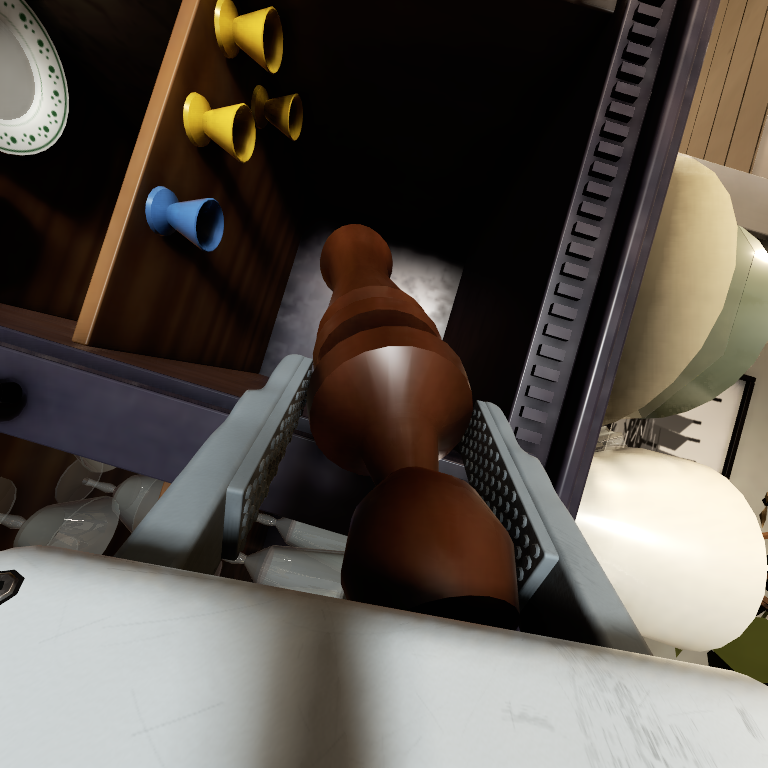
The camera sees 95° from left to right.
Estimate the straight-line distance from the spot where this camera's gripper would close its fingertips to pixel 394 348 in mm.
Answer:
35

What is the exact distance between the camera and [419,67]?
34.7 centimetres

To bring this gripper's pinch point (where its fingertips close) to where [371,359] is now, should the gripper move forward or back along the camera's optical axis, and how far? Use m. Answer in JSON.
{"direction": "back", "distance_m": 0.031}

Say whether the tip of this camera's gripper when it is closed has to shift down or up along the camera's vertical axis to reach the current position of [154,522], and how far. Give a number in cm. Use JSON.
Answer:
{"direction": "down", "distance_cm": 1.9}

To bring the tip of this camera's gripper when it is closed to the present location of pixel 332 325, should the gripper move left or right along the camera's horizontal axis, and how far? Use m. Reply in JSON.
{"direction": "left", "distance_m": 0.025}

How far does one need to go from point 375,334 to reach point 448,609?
83 millimetres

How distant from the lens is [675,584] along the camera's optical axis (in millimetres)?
235

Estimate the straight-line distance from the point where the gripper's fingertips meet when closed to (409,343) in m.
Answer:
0.034

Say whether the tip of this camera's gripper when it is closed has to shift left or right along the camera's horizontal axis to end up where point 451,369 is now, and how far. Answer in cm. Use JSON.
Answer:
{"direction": "right", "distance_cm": 2.1}

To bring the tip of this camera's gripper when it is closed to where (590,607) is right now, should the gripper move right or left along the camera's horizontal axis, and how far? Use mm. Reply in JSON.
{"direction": "right", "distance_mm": 37}

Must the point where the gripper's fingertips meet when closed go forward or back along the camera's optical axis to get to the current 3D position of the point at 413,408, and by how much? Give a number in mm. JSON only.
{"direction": "back", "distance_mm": 31}

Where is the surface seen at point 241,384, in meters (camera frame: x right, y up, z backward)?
(-0.143, -0.001, -0.351)

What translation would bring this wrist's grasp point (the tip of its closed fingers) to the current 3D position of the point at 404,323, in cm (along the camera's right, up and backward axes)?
(0.6, 3.1, -0.5)

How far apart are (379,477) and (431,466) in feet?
0.051

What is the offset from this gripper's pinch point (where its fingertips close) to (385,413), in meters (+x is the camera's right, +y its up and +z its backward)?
(-0.002, -0.005, 0.033)

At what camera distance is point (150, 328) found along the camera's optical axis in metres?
0.346

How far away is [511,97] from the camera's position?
0.349 metres

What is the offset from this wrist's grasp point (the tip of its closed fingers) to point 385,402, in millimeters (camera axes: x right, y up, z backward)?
(-2, -2, 32)

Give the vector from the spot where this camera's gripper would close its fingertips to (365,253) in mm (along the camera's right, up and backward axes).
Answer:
(-17, 104, -121)
